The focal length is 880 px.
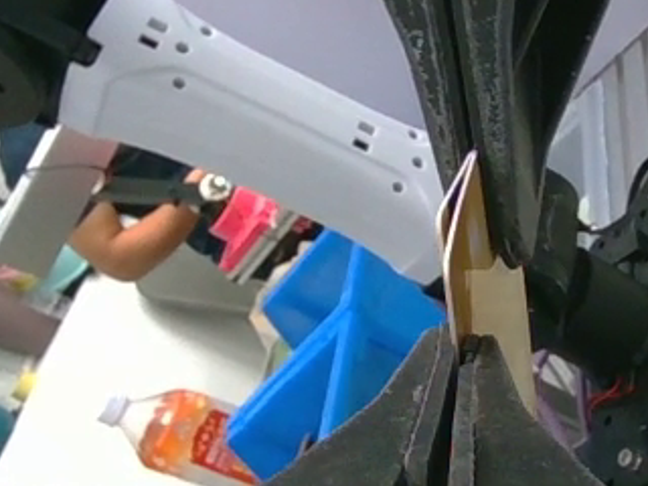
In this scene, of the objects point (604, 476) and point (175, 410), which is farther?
point (175, 410)

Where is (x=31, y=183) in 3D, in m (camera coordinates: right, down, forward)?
(-0.291, -0.061, 0.968)

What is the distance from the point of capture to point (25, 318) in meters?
3.048

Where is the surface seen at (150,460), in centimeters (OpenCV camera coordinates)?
(-15.2, 19.8, 84.3)

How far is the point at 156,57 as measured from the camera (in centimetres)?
40.4

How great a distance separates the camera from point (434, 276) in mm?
455

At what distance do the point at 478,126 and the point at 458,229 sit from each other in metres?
0.023

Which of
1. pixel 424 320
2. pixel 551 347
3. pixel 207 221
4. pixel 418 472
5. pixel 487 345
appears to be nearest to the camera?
pixel 418 472

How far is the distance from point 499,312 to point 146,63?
281mm

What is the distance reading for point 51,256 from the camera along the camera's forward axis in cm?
107.9

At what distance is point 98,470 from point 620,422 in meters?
2.315

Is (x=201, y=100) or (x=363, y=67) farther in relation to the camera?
(x=363, y=67)

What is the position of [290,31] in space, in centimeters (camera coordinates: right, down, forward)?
(-2.5, -17.8, 75.8)

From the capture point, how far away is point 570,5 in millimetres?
195

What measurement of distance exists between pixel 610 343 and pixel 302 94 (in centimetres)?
21.5

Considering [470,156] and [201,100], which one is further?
[201,100]

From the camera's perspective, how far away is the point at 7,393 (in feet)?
9.695

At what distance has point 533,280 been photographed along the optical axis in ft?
1.404

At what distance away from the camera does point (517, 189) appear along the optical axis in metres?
0.161

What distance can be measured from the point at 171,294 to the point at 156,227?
57.20 inches

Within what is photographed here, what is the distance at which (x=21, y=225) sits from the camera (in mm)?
999

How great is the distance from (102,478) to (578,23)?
2564 millimetres

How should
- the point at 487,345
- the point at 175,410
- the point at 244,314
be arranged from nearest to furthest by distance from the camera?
1. the point at 487,345
2. the point at 175,410
3. the point at 244,314
